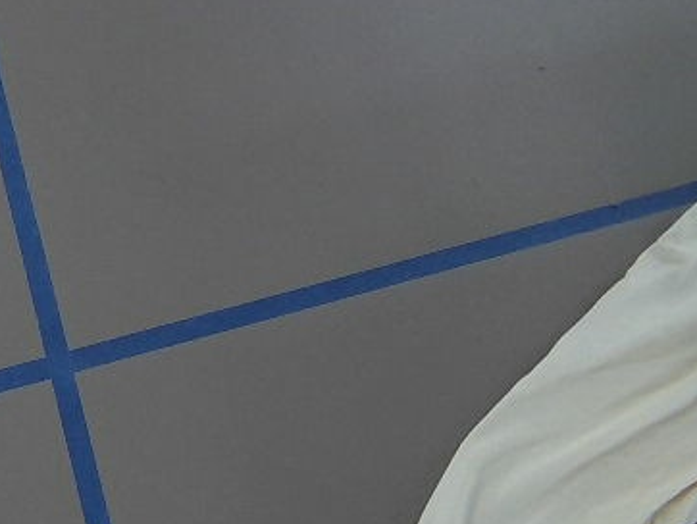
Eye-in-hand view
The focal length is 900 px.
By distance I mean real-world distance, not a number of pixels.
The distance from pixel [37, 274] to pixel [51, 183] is 4.3 centimeters.
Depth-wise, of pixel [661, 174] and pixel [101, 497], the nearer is pixel [101, 497].
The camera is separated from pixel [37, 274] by 38.4 centimeters.
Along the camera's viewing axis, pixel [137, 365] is 37.9 centimeters out.
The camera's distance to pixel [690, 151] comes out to 45.1 centimeters.
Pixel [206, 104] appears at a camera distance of 42.0 centimeters.
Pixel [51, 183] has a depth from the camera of 39.7 centimeters.
